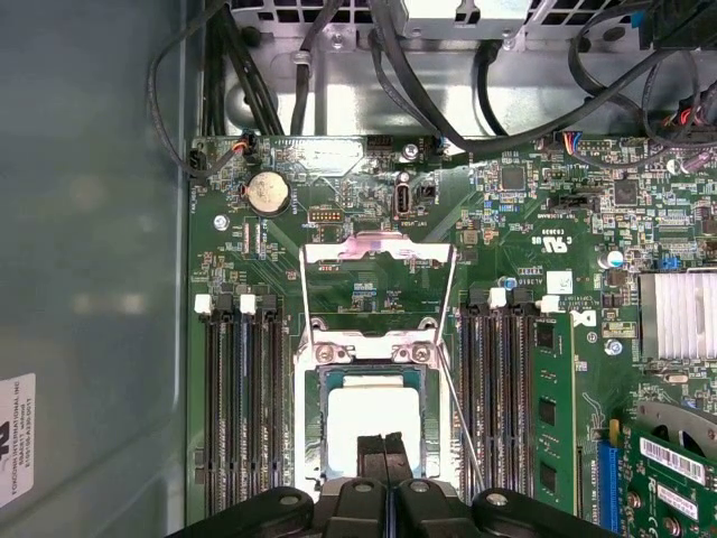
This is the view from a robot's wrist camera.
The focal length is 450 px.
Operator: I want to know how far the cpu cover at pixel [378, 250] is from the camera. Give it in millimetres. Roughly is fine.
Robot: 209 mm.
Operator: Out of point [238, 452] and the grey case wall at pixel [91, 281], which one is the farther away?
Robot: Point [238, 452].
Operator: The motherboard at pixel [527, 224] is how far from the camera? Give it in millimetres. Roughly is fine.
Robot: 223 mm.
